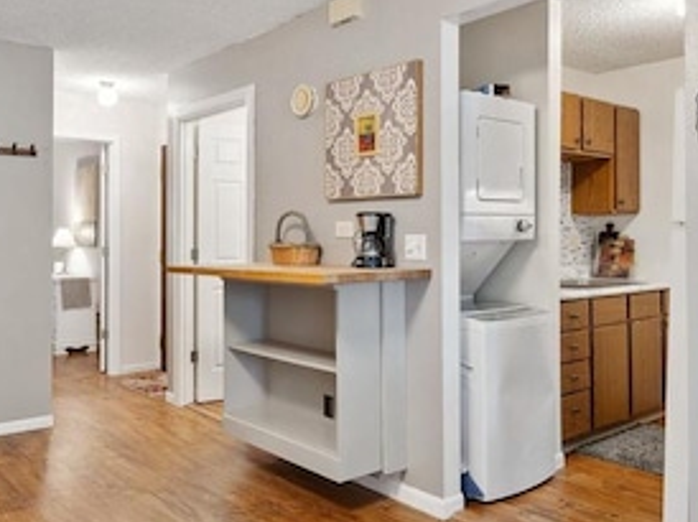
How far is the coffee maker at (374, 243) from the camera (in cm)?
301.2
